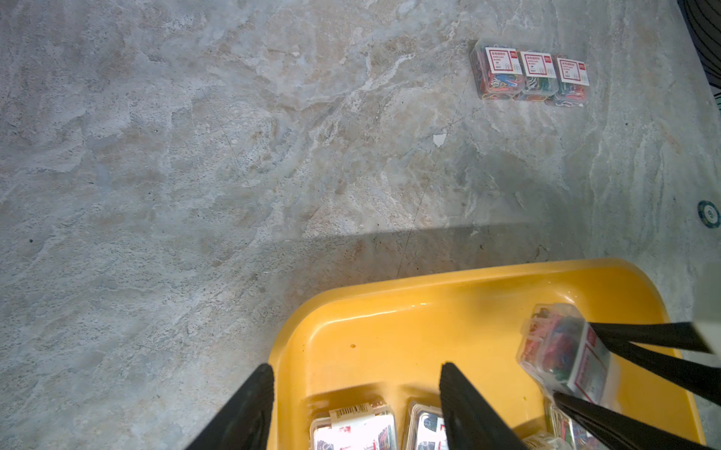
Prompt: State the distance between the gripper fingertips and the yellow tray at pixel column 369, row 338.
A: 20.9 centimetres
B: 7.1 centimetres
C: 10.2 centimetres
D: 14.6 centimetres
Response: D

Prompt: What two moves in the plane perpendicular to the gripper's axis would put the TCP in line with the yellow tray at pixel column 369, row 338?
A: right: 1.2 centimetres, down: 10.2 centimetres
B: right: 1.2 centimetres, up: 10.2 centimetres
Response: A

